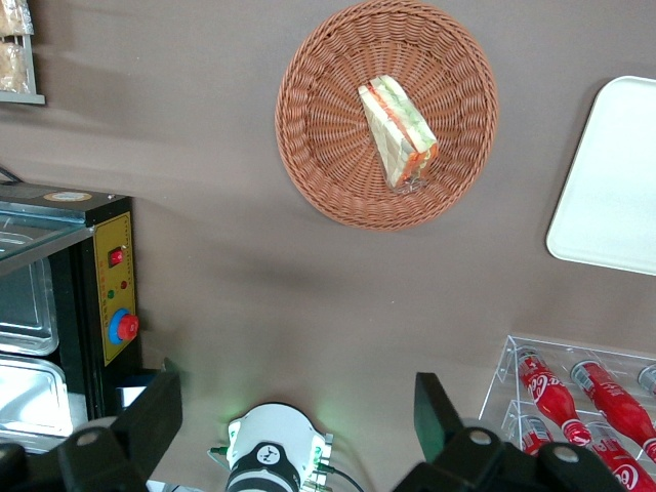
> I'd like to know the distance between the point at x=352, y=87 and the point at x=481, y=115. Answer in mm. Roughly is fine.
181 millimetres.
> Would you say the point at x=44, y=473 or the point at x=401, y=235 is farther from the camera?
The point at x=401, y=235.
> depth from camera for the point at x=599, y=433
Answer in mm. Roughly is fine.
606 millimetres.
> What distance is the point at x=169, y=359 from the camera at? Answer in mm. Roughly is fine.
740 millimetres.
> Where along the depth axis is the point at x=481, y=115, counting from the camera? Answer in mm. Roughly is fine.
532 millimetres.
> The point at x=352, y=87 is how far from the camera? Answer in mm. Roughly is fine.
560 millimetres.
